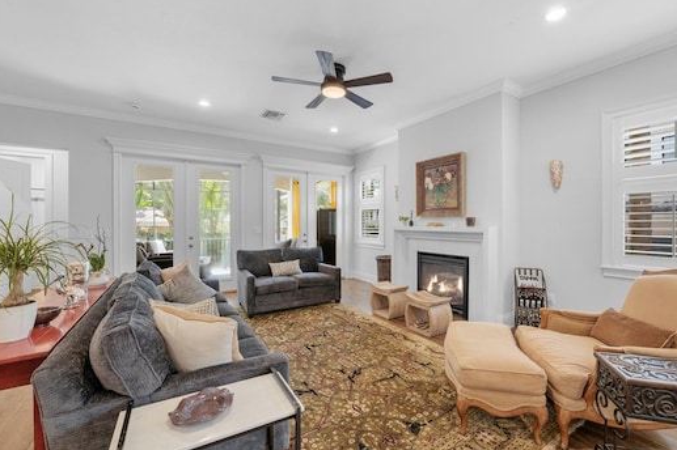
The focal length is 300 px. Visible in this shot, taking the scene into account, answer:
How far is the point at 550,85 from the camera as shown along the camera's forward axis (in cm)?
330

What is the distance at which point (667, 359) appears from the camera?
148 centimetres

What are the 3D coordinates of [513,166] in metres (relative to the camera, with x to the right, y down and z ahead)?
(2.13, -0.70, 3.57)

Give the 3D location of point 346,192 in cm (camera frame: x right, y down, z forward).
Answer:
(20, -70, 669)

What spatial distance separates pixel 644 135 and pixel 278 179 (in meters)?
5.23

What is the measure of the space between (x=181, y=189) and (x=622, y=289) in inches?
236

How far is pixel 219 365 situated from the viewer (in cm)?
151

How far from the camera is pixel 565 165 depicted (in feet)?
10.5

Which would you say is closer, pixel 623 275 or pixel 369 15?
pixel 369 15

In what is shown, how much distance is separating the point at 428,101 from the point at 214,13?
8.71 ft

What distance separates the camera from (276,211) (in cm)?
595

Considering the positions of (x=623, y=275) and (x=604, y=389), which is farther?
(x=623, y=275)

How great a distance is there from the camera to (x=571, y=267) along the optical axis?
10.4ft

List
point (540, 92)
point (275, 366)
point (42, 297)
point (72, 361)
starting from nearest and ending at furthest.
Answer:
1. point (72, 361)
2. point (275, 366)
3. point (42, 297)
4. point (540, 92)

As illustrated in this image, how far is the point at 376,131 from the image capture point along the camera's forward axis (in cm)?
530

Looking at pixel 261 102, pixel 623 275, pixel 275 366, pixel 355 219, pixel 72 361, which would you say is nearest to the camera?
pixel 72 361

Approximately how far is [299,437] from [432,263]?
337 cm

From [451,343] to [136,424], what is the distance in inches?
69.5

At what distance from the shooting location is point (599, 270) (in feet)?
9.69

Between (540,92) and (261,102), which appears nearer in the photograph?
(540,92)

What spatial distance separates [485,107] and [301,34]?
7.60ft

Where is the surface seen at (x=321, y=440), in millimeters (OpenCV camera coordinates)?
(-94, 1260, 1751)

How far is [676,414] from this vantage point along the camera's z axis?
1.24m
